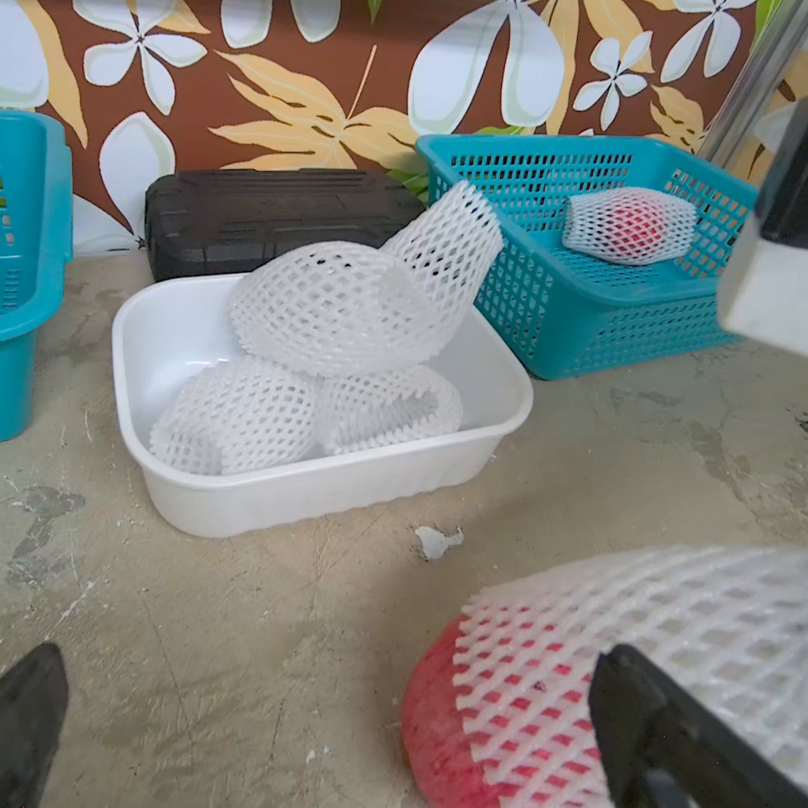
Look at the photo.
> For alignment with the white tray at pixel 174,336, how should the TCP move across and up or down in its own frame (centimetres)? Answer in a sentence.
In gripper coordinates, pointing the fingers straight at the white tray at pixel 174,336 calls for a shift of 11 cm left and 6 cm down.
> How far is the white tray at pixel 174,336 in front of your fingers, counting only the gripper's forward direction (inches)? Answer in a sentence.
The along-axis distance from the fingertips to the white tray at pixel 174,336 works out to 11 in.
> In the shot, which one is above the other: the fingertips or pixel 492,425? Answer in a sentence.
In the shot, pixel 492,425 is above the fingertips.
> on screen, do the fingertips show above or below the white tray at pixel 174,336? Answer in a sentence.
In the picture, the fingertips are below the white tray at pixel 174,336.
